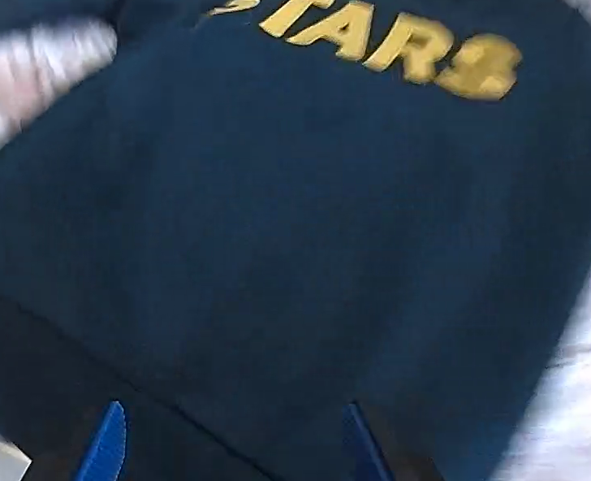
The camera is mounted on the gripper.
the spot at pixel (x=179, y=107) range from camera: 246 mm
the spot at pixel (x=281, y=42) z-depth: 272 mm
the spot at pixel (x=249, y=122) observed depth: 239 mm
